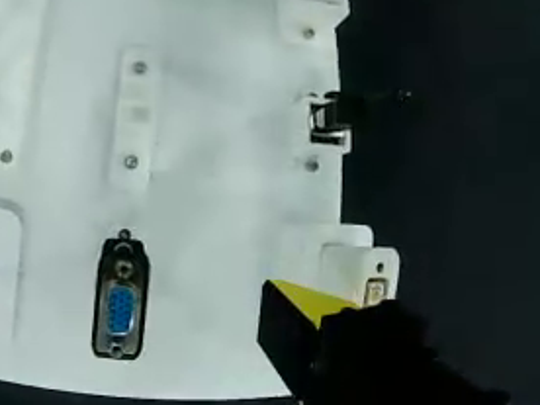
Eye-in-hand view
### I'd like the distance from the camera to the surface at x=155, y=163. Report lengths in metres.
0.161

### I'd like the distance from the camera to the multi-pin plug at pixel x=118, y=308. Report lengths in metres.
0.113

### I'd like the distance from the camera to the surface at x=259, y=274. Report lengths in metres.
0.173

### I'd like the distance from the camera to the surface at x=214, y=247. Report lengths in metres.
0.167

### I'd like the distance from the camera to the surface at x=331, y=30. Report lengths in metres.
0.188

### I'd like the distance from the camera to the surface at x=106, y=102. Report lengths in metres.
0.155

